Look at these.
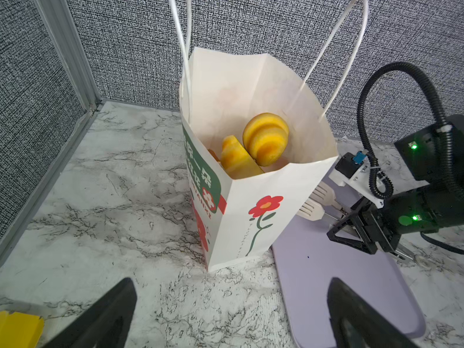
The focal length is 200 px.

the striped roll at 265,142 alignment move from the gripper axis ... Right by 1.9 inches and up by 0.5 inches
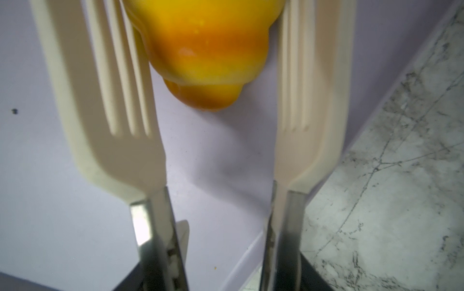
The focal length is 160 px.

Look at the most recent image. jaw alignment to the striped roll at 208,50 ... Left by 0.3 inches and up by 3.5 inches
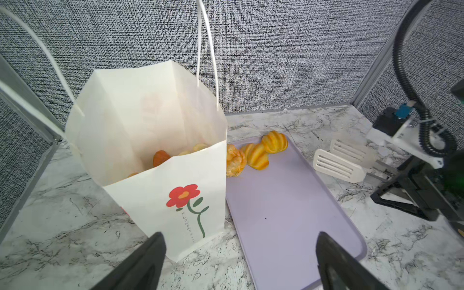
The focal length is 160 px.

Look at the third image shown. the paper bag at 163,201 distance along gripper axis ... 2.5 inches
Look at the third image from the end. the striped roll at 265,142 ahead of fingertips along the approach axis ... 6.8 inches
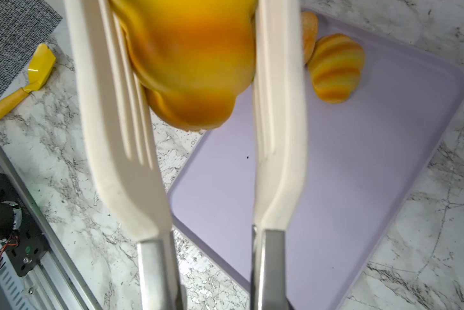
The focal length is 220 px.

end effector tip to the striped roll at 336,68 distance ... 11.4 inches
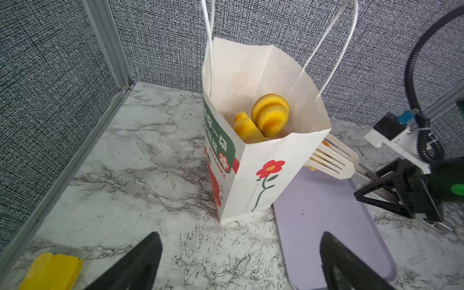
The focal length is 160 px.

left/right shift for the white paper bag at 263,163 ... Right by 1.2 inches
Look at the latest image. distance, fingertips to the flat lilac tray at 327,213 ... 15.7 inches
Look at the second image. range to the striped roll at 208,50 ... 2.3 inches
